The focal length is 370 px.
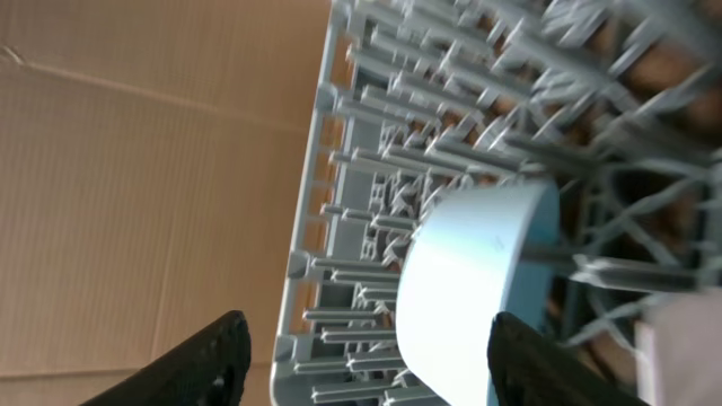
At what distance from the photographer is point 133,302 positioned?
506 mm

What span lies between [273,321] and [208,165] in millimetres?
269

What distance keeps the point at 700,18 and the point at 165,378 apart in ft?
0.832

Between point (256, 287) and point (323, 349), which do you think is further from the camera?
point (256, 287)

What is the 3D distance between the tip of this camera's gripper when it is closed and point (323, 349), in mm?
357

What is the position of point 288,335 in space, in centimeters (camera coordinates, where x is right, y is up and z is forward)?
(-8.4, -14.7, 40.8)

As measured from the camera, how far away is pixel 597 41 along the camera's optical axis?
217mm

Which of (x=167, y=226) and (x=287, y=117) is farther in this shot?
(x=287, y=117)

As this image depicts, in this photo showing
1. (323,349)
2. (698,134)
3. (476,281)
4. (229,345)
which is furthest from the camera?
(323,349)

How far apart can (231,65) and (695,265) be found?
549 mm

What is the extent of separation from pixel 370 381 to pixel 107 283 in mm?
383

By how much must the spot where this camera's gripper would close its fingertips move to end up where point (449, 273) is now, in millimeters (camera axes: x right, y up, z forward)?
(37, 4, 60)

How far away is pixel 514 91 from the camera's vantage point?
247 mm

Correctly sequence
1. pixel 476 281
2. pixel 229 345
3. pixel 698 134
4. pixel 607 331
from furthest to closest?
pixel 607 331 > pixel 698 134 > pixel 476 281 > pixel 229 345

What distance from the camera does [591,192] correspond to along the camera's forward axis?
0.209 metres

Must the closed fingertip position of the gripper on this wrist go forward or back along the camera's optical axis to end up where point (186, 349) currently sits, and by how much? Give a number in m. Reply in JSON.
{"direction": "back", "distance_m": 0.022}

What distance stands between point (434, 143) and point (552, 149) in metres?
0.064

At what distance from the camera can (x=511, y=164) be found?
249 millimetres

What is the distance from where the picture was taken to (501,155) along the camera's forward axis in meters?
0.246

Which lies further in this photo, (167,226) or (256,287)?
(256,287)

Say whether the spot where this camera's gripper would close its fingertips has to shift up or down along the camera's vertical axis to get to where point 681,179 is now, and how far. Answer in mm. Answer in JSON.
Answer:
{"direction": "up", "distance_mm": 45}

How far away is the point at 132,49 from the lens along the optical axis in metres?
0.475

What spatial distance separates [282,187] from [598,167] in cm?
45.7

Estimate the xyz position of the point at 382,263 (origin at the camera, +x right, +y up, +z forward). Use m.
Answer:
(0.021, -0.064, 0.394)

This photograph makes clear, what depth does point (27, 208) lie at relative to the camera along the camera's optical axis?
0.445 m

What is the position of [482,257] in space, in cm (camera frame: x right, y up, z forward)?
(4.7, -2.1, 14.5)

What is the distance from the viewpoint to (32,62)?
1.423 ft
